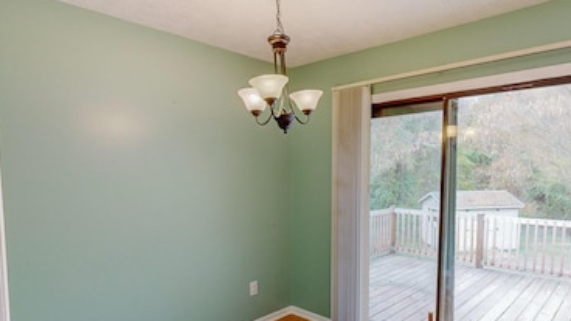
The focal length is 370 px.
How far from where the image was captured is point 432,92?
2.65 m

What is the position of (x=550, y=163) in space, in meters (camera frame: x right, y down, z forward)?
(1.62, 0.02, 2.17)

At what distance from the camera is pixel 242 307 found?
322cm

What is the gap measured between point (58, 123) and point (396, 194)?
2.39 m

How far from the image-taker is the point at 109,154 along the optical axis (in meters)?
2.52

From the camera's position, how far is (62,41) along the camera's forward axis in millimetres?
2379

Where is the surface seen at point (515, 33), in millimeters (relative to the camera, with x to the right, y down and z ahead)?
(1407, -762, 2254)

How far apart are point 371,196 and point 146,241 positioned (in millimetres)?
1776

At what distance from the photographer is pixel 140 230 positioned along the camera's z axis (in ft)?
8.68

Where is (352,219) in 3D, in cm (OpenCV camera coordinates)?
(57, 50, 303)

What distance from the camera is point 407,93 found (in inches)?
110

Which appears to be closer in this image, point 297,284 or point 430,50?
point 430,50

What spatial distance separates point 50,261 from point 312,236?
2.01 meters

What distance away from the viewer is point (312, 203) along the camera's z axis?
3.45 metres

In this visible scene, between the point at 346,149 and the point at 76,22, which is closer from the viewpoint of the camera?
the point at 76,22

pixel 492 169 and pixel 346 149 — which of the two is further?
pixel 346 149

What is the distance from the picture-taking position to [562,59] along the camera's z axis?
2.07 metres

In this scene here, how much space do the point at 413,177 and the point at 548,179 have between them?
0.93 metres

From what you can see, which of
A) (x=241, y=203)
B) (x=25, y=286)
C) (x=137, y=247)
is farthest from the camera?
(x=241, y=203)

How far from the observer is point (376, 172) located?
122 inches

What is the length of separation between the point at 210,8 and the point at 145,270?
1789 mm

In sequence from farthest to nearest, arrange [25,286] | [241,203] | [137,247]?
[241,203]
[137,247]
[25,286]

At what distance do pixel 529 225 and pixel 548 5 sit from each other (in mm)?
1324
